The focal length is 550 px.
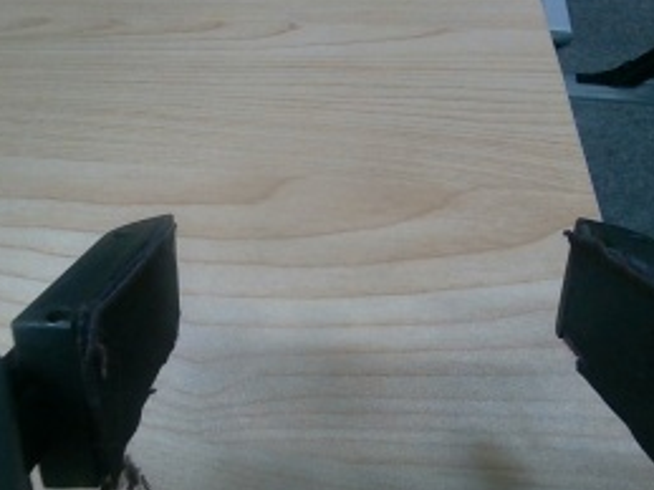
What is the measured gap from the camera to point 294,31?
9.26 inches

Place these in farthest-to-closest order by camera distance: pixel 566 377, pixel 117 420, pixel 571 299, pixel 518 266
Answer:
pixel 518 266 > pixel 566 377 > pixel 571 299 > pixel 117 420

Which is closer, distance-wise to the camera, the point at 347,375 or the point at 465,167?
the point at 347,375

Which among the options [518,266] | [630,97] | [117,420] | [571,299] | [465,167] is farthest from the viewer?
[630,97]

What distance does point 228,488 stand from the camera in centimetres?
11.5

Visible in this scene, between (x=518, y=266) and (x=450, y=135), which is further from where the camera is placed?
(x=450, y=135)

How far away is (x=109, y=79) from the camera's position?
21.6 centimetres

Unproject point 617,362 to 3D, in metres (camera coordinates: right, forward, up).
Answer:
(0.044, 0.084, -0.018)

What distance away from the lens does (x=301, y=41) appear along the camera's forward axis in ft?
0.754

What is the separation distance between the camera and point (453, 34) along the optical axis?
23.0 centimetres

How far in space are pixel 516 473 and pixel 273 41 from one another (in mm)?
187

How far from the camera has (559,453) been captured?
0.118 metres

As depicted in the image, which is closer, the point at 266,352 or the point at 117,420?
the point at 117,420

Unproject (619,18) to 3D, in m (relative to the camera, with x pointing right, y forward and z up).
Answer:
(0.743, 1.382, 0.574)

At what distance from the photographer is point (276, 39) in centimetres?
23.2

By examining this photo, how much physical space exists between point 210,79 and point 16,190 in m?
0.082

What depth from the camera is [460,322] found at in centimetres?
13.9

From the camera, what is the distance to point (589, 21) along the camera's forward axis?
138.1 centimetres

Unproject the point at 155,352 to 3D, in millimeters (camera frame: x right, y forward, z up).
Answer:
(-27, 87, -17)

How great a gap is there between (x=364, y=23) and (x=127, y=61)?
10.3 centimetres

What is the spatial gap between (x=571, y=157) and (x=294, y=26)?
13.1cm

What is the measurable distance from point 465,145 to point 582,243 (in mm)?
98
